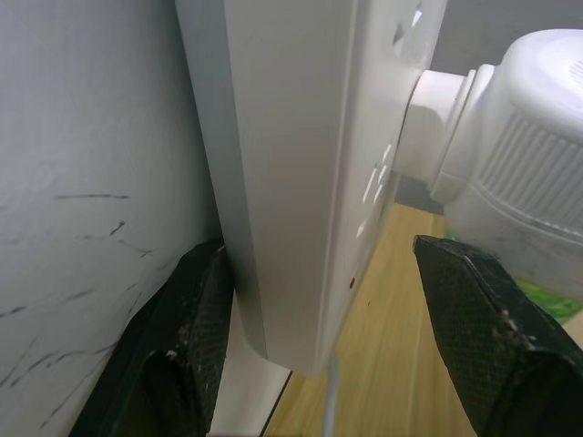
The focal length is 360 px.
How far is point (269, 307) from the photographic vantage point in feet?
0.30

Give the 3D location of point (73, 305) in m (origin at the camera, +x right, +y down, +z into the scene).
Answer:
(-0.036, 0.015, 0.060)

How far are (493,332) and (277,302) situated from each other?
47 mm

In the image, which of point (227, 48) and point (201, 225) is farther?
point (201, 225)

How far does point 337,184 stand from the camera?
6.1cm

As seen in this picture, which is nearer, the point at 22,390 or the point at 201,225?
the point at 22,390

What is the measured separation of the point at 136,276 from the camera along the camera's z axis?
0.07 metres

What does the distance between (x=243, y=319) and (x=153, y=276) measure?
0.04 meters

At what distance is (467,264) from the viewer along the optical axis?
0.235 feet

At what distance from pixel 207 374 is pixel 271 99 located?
5.1 centimetres

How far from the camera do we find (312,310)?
0.09 meters

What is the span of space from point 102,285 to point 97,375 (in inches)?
0.65

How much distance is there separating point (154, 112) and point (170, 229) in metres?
0.02

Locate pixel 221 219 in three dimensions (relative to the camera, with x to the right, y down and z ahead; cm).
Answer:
(-1.5, 0.1, 7.8)

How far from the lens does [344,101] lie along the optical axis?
0.175ft

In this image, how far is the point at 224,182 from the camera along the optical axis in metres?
0.07

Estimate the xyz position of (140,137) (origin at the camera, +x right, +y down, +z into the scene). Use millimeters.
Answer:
(-26, -14, 62)

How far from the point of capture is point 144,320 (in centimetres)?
6.8

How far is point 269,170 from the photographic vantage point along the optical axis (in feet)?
0.21
